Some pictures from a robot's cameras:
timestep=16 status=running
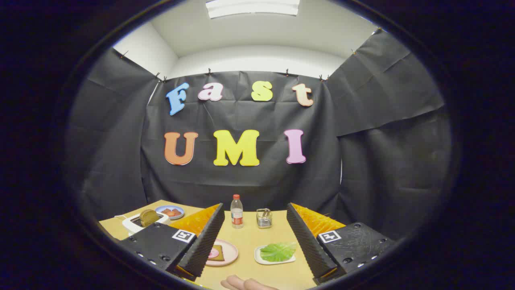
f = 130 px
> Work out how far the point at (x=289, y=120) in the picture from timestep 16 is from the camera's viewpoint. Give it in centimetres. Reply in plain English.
The range from the camera to the point at (x=289, y=120) in the picture from timestep 16 is 105.7cm.
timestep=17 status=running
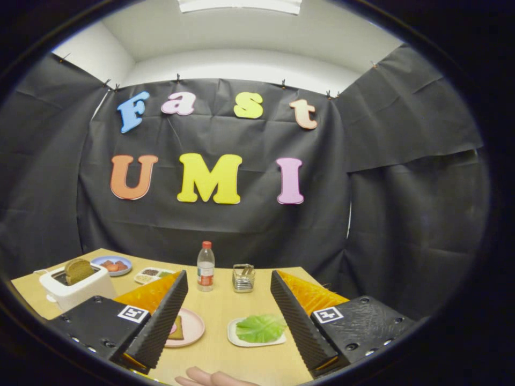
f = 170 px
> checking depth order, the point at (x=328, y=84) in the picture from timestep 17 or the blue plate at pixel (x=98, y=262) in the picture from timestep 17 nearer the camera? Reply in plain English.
Depth-wise, of the point at (x=328, y=84) in the picture from timestep 17 and the blue plate at pixel (x=98, y=262) in the picture from timestep 17, the nearer is the blue plate at pixel (x=98, y=262) in the picture from timestep 17.
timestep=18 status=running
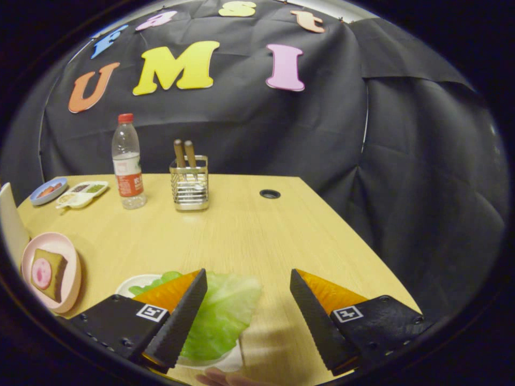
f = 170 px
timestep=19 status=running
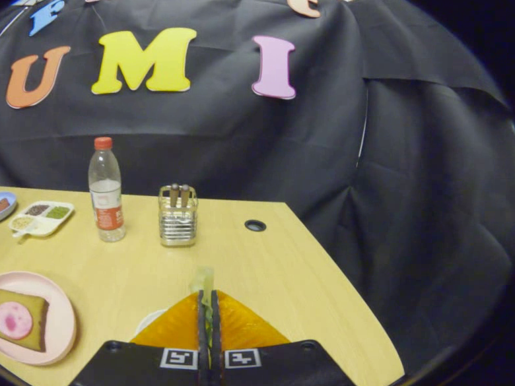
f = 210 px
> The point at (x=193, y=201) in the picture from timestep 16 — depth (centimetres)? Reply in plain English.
The range from the camera to the point at (x=193, y=201) in the picture from timestep 16 is 84.2cm.
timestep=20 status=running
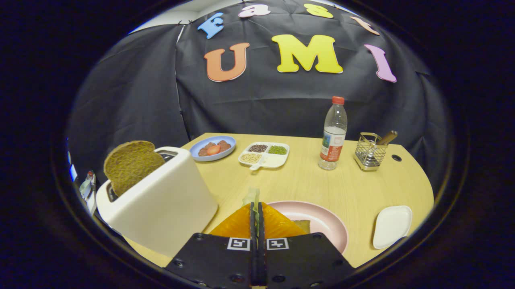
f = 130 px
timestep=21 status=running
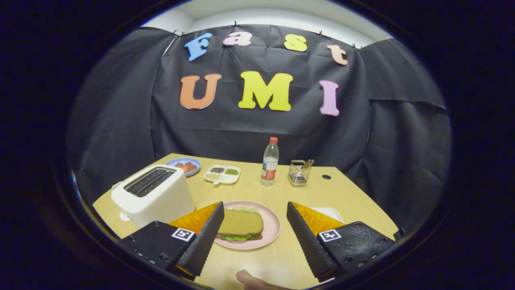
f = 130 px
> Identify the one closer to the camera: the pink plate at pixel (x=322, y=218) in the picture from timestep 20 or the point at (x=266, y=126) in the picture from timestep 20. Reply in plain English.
The nearer to the camera, of the pink plate at pixel (x=322, y=218) in the picture from timestep 20 and the point at (x=266, y=126) in the picture from timestep 20, is the pink plate at pixel (x=322, y=218) in the picture from timestep 20.
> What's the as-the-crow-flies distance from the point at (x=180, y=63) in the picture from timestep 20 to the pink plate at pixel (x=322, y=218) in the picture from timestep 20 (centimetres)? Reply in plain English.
In the real scene, the point at (x=180, y=63) in the picture from timestep 20 and the pink plate at pixel (x=322, y=218) in the picture from timestep 20 are separated by 121.9cm, point to point.
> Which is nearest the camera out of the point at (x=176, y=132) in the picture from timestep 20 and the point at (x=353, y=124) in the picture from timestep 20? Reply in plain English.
Between the point at (x=176, y=132) in the picture from timestep 20 and the point at (x=353, y=124) in the picture from timestep 20, the one that comes first in depth is the point at (x=353, y=124) in the picture from timestep 20.
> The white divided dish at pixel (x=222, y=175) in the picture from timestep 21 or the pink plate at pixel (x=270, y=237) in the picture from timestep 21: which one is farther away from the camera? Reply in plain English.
Ranking the white divided dish at pixel (x=222, y=175) in the picture from timestep 21 and the pink plate at pixel (x=270, y=237) in the picture from timestep 21 by depth, the farther comes out as the white divided dish.
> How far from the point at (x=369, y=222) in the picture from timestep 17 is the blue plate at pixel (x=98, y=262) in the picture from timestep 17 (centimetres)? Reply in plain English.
The 3D distance between the blue plate at pixel (x=98, y=262) in the picture from timestep 17 and the point at (x=369, y=222) in the picture from timestep 17 comes to 145.1cm.
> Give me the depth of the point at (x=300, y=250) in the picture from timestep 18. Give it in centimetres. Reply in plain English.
In camera coordinates, the point at (x=300, y=250) in the picture from timestep 18 has a depth of 26.7cm.
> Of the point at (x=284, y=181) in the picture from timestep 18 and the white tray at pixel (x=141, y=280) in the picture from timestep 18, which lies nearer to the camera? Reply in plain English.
Of the point at (x=284, y=181) in the picture from timestep 18 and the white tray at pixel (x=141, y=280) in the picture from timestep 18, the lower depth value goes to the white tray at pixel (x=141, y=280) in the picture from timestep 18.
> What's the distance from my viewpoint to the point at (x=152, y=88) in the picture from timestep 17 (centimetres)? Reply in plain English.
In camera coordinates, the point at (x=152, y=88) in the picture from timestep 17 has a depth of 86.4cm.
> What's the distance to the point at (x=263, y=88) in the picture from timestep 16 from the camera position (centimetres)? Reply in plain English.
The estimated depth of the point at (x=263, y=88) in the picture from timestep 16 from the camera is 107.6cm.
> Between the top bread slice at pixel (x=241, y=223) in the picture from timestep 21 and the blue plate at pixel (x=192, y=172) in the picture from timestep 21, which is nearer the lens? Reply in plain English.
Comparing the blue plate at pixel (x=192, y=172) in the picture from timestep 21 and the top bread slice at pixel (x=241, y=223) in the picture from timestep 21, the smaller distance from the camera belongs to the top bread slice.
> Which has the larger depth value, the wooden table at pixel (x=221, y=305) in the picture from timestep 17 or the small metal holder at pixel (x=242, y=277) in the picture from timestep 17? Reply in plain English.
Of the pair the wooden table at pixel (x=221, y=305) in the picture from timestep 17 and the small metal holder at pixel (x=242, y=277) in the picture from timestep 17, the one farther out is the small metal holder.
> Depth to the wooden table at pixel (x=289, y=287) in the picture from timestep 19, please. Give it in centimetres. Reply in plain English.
The depth of the wooden table at pixel (x=289, y=287) in the picture from timestep 19 is 34.4cm.
